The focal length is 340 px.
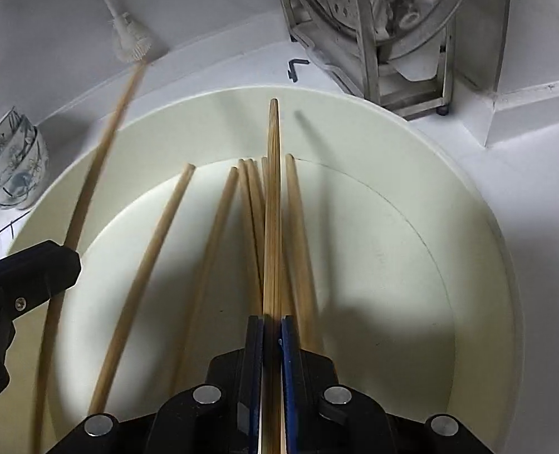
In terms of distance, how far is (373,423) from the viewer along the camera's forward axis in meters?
0.065

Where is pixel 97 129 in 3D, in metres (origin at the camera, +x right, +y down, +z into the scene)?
(-0.235, -0.131, 0.390)

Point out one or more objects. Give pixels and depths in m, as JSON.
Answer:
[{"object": "white brush", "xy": [128, 38], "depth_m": 0.329}]

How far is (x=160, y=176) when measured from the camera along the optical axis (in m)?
0.249

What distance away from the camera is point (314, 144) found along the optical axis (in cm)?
21.3

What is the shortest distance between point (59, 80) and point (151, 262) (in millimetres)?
325

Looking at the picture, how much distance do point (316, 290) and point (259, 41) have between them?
346 millimetres

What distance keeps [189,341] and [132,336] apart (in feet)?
0.141

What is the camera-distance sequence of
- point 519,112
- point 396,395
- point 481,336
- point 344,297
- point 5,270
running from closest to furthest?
point 5,270, point 481,336, point 396,395, point 344,297, point 519,112

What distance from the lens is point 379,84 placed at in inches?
9.28

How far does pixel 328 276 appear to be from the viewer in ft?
0.597

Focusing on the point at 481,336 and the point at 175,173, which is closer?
the point at 481,336

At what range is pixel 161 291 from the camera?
202 mm

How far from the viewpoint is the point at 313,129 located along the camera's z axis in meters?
0.204

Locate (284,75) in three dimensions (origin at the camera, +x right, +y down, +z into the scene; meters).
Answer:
(0.006, -0.166, 0.348)

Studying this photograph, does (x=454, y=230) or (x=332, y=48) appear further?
(x=332, y=48)

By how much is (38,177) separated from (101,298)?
0.748 ft

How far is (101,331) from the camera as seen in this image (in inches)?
7.74
